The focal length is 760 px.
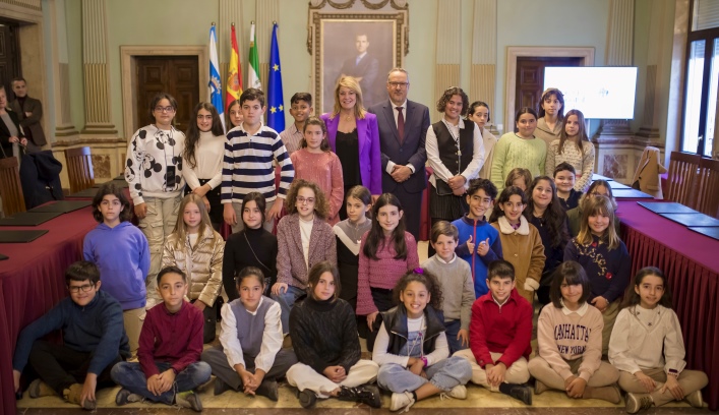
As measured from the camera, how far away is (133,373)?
3893mm

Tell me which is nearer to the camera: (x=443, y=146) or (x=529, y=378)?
(x=529, y=378)

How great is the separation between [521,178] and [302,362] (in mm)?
2164

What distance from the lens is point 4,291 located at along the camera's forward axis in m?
3.62

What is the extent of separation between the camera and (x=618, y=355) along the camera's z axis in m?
4.02

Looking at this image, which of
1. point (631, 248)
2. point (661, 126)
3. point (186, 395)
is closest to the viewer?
point (186, 395)

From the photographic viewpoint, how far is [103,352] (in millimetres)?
3896

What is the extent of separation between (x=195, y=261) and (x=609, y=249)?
2.52 meters

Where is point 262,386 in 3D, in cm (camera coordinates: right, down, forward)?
(-50, 92, 395)

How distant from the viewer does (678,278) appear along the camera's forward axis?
419 centimetres

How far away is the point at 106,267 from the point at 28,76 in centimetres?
590

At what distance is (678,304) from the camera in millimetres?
4176

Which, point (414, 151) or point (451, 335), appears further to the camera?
point (414, 151)

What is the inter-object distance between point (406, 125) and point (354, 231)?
111 centimetres

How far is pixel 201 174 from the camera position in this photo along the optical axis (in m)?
5.25

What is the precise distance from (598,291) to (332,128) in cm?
208

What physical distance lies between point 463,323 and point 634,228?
4.49 ft

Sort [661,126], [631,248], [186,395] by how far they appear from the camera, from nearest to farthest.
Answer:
1. [186,395]
2. [631,248]
3. [661,126]

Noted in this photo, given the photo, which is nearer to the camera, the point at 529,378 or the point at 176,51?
the point at 529,378

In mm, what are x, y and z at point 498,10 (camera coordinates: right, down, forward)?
(1837, -2594, 10062)

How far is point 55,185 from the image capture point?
6.82 m

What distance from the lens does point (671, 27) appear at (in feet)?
29.5

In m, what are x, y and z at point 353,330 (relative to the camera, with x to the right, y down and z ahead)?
(-0.03, 0.64, 4.02)
